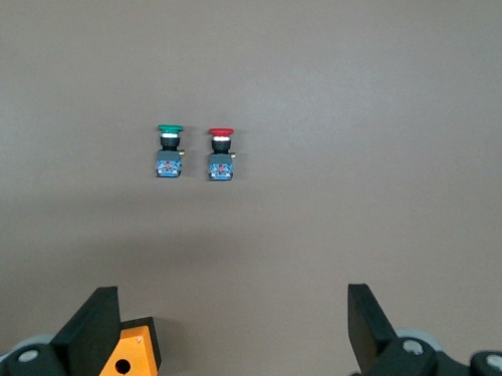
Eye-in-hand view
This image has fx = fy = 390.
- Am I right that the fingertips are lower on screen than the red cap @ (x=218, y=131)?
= Yes.
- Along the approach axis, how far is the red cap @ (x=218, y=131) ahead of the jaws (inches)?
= 17.0
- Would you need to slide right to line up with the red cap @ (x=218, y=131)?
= No.
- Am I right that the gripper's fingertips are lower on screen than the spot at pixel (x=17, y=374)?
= No.
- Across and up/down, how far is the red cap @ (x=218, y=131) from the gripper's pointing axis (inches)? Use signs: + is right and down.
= -1.8, -1.5
